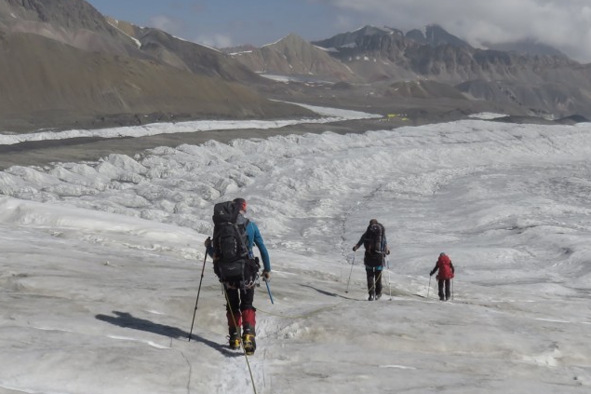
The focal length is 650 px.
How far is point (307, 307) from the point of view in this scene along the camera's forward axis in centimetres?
1118

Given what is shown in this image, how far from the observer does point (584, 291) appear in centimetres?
2157

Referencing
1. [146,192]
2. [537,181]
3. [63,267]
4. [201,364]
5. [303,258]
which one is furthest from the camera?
[537,181]

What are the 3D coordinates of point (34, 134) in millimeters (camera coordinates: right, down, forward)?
(-26597, -6440, 68611)

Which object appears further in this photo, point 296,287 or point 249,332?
point 296,287

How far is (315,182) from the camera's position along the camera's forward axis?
1961 inches

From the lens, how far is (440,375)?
25.8ft

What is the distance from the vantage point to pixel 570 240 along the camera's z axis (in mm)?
28916

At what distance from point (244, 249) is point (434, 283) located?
1272cm

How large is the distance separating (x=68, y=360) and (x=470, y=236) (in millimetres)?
29123

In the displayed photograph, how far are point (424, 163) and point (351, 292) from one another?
50.0m

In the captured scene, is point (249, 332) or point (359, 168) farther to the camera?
point (359, 168)

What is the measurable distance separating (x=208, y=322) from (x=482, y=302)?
8070mm

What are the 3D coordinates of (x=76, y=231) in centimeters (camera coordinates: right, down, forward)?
(-669, 105, 2057)

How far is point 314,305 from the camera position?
11.4 meters

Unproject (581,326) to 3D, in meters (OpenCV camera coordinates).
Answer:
(5.13, 2.33, 11.36)

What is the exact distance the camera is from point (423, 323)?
991 cm

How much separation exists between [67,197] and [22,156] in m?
9.87

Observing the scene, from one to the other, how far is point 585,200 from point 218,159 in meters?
31.4

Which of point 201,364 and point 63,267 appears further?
point 63,267

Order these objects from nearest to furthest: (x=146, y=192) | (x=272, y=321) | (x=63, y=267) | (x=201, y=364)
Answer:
(x=201, y=364) → (x=272, y=321) → (x=63, y=267) → (x=146, y=192)

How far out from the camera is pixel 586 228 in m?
33.2

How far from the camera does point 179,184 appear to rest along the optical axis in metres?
47.7
